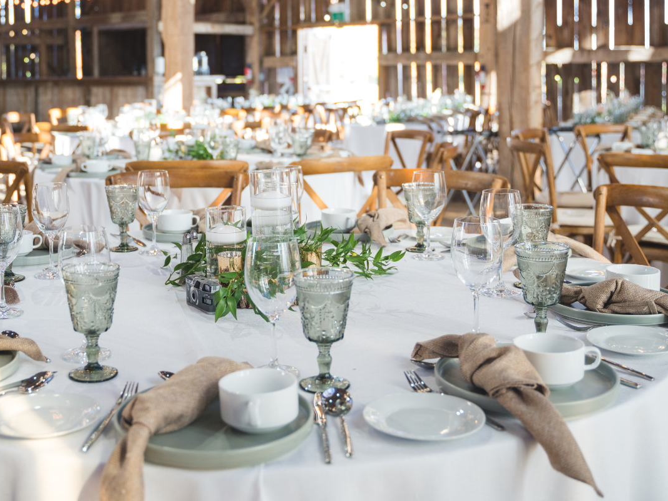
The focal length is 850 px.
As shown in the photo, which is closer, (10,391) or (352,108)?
(10,391)

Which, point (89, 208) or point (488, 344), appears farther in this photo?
point (89, 208)

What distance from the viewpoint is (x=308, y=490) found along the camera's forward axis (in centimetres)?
99

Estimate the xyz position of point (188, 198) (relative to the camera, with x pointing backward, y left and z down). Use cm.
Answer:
(-430, 75, -27)

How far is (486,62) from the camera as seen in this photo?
1145 centimetres

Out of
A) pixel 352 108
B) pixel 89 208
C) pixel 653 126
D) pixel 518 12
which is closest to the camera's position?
pixel 89 208

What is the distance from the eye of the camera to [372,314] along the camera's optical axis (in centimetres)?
167

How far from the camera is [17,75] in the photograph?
15005mm

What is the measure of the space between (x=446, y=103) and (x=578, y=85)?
132 inches

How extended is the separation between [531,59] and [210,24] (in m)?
6.96

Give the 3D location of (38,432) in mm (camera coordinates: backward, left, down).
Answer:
(-1053, 377, 233)

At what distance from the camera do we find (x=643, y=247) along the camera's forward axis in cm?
397

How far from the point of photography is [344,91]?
15.5m

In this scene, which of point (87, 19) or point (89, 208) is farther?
point (87, 19)

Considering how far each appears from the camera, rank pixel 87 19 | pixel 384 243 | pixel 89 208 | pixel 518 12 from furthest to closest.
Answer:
pixel 87 19 > pixel 518 12 > pixel 89 208 > pixel 384 243

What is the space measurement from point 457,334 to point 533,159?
5.07m

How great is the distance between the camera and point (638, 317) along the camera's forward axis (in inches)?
63.2

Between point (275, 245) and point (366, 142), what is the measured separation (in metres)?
7.34

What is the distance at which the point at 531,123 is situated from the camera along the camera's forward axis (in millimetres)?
7223

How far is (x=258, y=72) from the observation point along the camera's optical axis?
14.2 metres

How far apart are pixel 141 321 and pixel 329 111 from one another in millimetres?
9640

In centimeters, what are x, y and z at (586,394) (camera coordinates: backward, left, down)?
(-121, -35, 20)

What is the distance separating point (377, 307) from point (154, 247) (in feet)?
2.76
